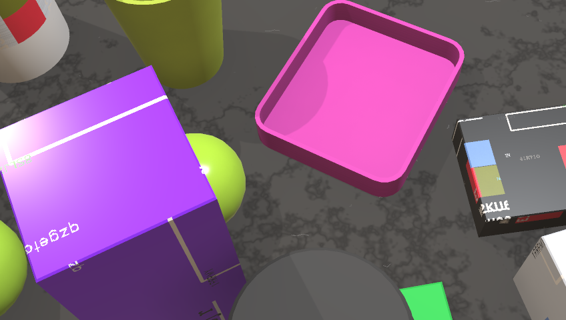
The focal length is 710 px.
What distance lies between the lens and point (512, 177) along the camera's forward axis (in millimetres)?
443

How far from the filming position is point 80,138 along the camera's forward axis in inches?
10.78

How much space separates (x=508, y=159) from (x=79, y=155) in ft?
0.934

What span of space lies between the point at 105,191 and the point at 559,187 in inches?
11.61

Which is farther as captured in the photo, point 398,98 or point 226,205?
point 398,98

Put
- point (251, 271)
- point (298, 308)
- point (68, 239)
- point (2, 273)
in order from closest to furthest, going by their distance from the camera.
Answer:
1. point (68, 239)
2. point (298, 308)
3. point (2, 273)
4. point (251, 271)

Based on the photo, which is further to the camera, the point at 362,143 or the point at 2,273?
the point at 362,143

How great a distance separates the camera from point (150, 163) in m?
0.266

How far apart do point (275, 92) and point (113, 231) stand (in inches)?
10.23

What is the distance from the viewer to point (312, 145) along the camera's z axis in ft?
1.610

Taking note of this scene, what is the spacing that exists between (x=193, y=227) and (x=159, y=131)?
0.040 m

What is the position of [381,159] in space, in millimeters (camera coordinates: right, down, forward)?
(67, 0, 482)

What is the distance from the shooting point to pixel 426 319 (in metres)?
0.402

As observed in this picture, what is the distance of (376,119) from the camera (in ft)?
1.631

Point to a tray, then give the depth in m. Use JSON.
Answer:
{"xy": [360, 97], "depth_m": 0.507}

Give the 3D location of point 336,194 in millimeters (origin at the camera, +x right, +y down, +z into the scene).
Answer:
(36, 23, 475)

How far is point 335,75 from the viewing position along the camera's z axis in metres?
0.517

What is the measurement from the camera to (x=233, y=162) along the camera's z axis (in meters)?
0.440
